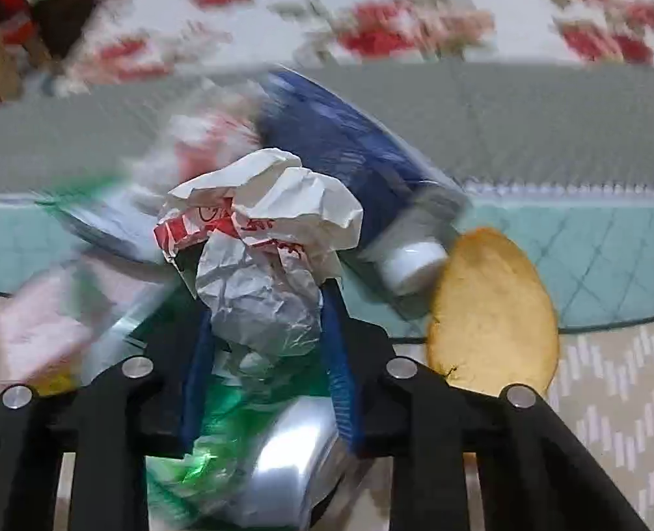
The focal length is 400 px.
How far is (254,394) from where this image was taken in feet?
0.380

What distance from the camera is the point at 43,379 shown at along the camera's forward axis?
0.148 metres

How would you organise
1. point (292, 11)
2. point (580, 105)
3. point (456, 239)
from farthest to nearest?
point (292, 11), point (580, 105), point (456, 239)

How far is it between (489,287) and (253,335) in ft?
0.334

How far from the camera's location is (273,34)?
18.56 inches

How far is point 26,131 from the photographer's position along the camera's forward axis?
1.013 feet

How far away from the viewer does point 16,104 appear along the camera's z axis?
13.85 inches

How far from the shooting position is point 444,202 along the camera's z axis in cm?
16.5

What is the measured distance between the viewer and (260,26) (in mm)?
489

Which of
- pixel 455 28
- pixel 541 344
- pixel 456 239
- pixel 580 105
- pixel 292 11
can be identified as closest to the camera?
pixel 541 344

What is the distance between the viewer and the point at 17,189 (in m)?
0.254

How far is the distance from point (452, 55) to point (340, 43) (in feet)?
0.458

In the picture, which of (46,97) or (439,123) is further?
(46,97)

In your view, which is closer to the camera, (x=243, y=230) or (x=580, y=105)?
(x=243, y=230)

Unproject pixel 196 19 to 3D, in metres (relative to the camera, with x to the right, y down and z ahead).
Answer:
(-0.205, -0.400, 0.543)

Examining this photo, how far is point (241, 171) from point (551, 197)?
0.616 ft

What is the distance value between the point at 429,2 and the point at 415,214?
489mm

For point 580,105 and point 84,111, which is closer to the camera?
point 580,105

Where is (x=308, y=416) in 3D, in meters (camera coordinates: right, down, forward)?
(-0.004, 0.043, 0.108)

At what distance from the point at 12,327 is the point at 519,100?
1.189 ft

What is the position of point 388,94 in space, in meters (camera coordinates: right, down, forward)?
(0.049, -0.126, 0.281)

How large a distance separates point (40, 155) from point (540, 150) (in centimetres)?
40.0

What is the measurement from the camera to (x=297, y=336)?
0.113m
